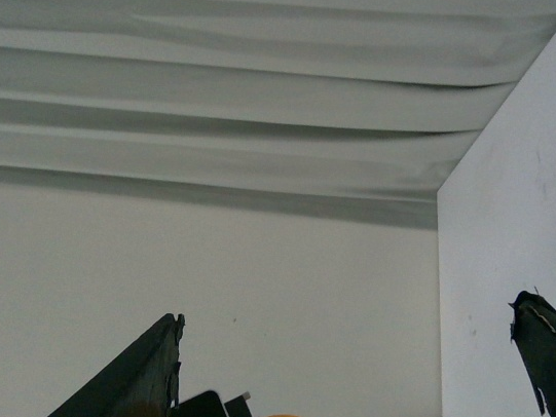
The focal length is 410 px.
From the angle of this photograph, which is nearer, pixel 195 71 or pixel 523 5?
pixel 523 5

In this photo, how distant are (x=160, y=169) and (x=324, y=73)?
0.449 meters

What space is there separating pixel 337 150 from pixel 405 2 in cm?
31.8

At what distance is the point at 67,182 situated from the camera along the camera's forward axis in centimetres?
95.7

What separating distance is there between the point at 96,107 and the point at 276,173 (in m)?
0.348

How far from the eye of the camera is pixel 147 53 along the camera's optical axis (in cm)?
54.5

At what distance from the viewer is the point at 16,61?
58.7 centimetres

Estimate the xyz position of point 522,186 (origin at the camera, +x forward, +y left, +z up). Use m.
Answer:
(0.542, -0.334, 0.030)

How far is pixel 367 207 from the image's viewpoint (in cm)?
90.0

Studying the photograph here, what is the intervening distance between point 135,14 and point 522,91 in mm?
520

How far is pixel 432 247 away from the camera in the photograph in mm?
857

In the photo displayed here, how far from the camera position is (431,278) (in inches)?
32.72

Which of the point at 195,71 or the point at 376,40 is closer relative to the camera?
the point at 376,40

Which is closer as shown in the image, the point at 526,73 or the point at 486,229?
the point at 526,73

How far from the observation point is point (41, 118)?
724 mm

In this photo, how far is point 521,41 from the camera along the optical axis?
511 millimetres

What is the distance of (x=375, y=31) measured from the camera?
1.608 feet

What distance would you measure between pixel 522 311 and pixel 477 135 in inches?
26.40

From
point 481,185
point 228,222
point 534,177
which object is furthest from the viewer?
point 228,222

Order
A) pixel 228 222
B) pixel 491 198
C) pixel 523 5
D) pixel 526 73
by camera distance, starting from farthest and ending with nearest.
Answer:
pixel 228 222 > pixel 491 198 > pixel 526 73 > pixel 523 5

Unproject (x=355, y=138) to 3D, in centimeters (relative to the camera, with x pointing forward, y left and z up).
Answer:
(70.0, -13.2, 12.0)

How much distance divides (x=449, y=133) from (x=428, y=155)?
0.074m

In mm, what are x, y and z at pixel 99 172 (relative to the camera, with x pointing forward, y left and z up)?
(908, 388, 79)
